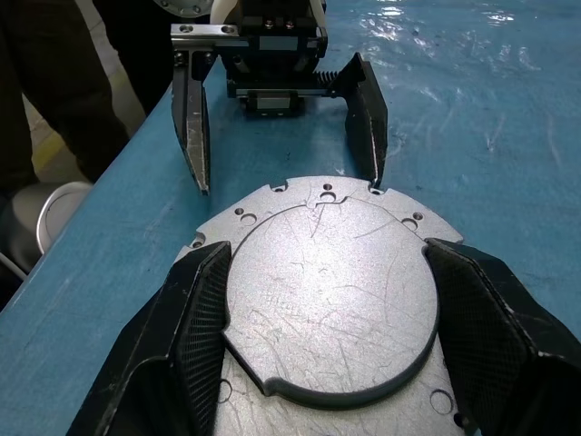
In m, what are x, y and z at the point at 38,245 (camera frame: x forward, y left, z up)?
(0.266, 0.186, -0.021)

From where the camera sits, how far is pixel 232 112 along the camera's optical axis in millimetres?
231

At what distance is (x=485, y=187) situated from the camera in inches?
7.32

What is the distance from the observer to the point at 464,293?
3.04 inches

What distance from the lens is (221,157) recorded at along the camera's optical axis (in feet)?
0.678

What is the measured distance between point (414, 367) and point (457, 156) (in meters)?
0.157

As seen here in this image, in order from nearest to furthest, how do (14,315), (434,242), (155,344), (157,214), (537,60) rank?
(155,344) < (434,242) < (14,315) < (157,214) < (537,60)

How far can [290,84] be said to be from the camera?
0.684 feet

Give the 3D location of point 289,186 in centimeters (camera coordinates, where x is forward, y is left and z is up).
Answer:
(11.8, -0.1, 1.0)

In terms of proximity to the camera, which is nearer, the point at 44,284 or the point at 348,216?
the point at 348,216

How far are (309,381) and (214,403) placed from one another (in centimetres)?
2.0

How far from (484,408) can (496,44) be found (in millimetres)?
310

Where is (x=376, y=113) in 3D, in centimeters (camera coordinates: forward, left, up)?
(17.8, -4.5, 5.2)

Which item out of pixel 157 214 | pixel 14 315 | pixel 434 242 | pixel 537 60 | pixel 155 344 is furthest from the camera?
pixel 537 60

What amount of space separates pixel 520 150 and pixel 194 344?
0.700 ft

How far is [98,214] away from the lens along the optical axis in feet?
0.621

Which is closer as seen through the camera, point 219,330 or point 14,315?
point 219,330

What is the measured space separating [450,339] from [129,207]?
6.63 inches

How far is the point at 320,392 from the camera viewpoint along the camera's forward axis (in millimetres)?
72

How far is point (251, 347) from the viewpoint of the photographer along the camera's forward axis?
0.078 meters

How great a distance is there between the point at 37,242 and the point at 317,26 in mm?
249

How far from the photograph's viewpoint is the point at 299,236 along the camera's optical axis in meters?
0.100

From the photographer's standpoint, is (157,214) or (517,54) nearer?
(157,214)
